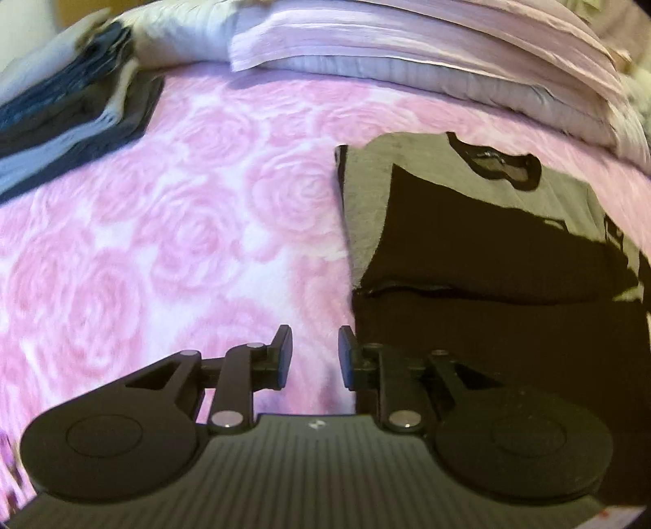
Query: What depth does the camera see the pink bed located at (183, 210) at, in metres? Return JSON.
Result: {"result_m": 0.271}
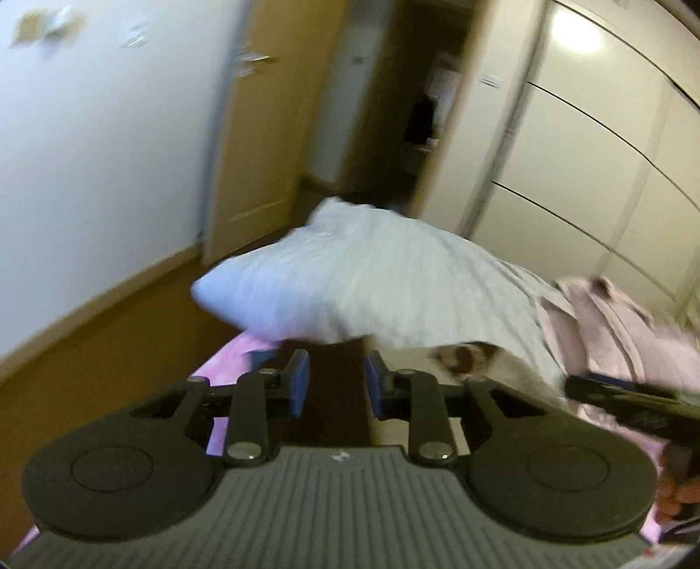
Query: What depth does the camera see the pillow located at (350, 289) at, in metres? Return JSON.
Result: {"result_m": 0.525}
